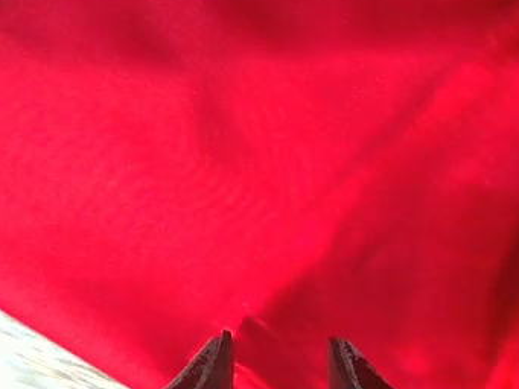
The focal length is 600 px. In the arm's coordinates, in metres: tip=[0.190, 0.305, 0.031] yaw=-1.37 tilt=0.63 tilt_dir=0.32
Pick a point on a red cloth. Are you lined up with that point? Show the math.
Red cloth: at (461, 139)
Going straight down, the gripper lands at: (286, 327)
Offset right in the image ~ 0.045 m
Offset up in the image ~ 0.051 m
Image right, in the arm's axes = (cos(yaw), sin(yaw)) = (cos(-1.37), sin(-1.37)) = (0.199, -0.980)
Image up, in the arm's axes = (-sin(yaw), cos(yaw)) = (0.980, 0.199)
Move = offset right * image right + offset up * image up = 0.045 * (0.199, -0.980) + 0.051 * (0.980, 0.199) = (0.059, -0.034) m
New position = tip + move = (0.190, 0.305) + (0.059, -0.034) = (0.249, 0.271) m
Length of the move = sqrt(0.059**2 + (-0.034)**2) = 0.068 m
Lined up (within 0.02 m)? 0.068 >= 0.02, so no
